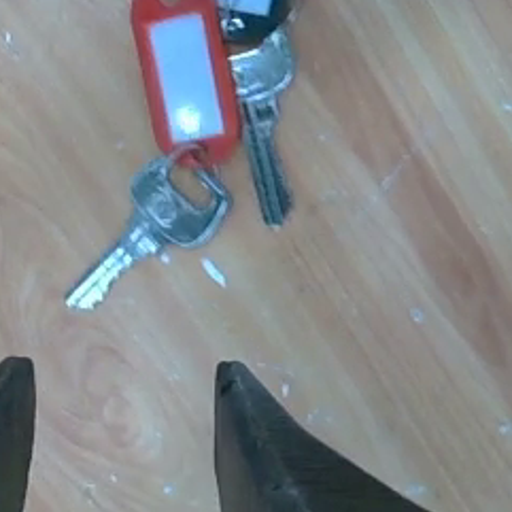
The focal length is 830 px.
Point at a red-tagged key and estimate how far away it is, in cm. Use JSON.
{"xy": [175, 18], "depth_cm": 20.0}
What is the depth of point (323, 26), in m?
0.20
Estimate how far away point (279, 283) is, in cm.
21.9
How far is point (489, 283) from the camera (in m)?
0.21
